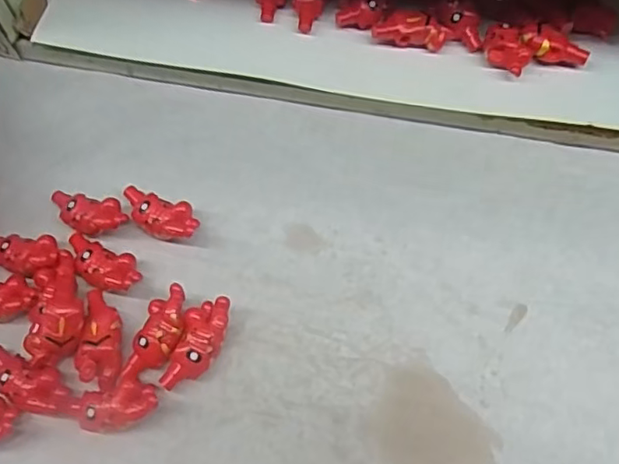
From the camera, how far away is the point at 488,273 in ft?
0.878

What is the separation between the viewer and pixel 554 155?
0.958ft

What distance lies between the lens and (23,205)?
27.3 centimetres

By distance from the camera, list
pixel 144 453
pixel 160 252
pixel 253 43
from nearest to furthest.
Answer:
pixel 144 453 → pixel 160 252 → pixel 253 43

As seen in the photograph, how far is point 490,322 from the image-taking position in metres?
0.259

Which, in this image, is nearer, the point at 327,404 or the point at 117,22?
the point at 327,404

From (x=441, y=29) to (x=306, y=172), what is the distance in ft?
0.311

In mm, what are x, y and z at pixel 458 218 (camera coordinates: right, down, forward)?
(69, -6, 278)

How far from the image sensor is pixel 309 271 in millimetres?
266

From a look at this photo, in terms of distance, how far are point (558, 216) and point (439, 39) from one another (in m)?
0.101

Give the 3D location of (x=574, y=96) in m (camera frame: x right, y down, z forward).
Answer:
(0.122, -0.063, 0.282)

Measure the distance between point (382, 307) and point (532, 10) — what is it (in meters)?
0.163

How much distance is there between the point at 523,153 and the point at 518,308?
7.8 centimetres

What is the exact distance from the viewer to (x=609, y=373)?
25.0cm

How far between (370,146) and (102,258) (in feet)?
0.450

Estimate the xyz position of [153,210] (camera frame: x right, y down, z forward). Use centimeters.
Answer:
(-7.1, -1.0, 26.3)

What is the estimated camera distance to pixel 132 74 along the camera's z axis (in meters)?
0.303

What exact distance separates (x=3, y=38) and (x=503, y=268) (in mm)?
269

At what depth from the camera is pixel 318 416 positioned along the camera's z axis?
0.241 meters

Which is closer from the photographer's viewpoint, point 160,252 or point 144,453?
point 144,453

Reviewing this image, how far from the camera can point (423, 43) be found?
290 millimetres

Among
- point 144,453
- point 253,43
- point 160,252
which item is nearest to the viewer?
point 144,453

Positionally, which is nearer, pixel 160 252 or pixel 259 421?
pixel 259 421
